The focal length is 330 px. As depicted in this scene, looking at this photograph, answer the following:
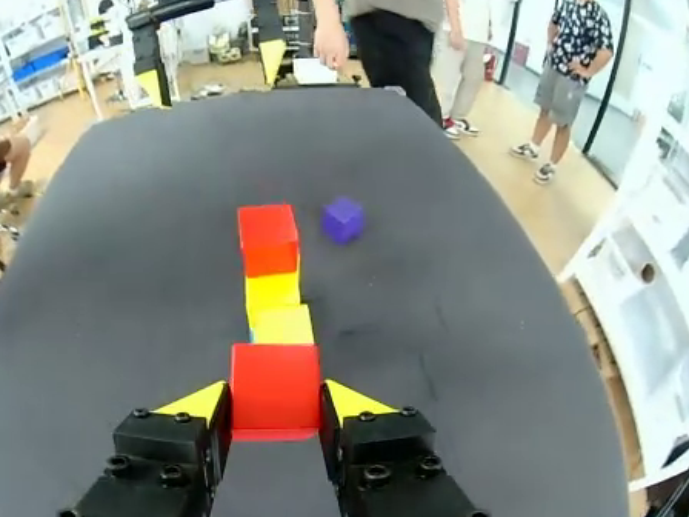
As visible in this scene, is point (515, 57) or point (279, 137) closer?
point (279, 137)

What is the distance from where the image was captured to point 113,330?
23.2cm

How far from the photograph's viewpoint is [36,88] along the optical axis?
2.402 m

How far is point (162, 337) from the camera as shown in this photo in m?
0.236

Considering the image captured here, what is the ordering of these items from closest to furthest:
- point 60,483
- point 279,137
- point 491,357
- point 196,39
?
point 60,483, point 491,357, point 279,137, point 196,39

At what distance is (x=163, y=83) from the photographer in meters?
0.208

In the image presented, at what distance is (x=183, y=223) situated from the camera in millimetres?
327

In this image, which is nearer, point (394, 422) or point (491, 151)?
point (394, 422)

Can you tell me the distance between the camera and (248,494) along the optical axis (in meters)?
0.170

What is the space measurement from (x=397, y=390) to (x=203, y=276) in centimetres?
19.9

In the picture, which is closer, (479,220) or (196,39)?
(479,220)

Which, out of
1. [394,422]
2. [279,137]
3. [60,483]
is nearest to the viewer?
[394,422]

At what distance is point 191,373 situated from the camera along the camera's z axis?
0.727 feet

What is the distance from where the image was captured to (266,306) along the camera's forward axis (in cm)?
16.9

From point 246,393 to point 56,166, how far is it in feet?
8.744

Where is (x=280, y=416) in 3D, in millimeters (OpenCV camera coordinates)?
(-18, 48, 90)

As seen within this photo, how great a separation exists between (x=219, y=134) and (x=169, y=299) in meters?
0.312

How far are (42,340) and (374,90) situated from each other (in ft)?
2.409

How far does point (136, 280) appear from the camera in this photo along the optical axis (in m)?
0.269

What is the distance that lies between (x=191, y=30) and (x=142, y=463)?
402.3cm

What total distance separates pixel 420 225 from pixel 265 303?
23.7cm

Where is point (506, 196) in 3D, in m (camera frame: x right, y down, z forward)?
(0.974, -0.367, 1.738)

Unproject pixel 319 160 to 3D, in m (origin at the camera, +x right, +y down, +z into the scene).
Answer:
(-0.032, -0.133, 0.428)
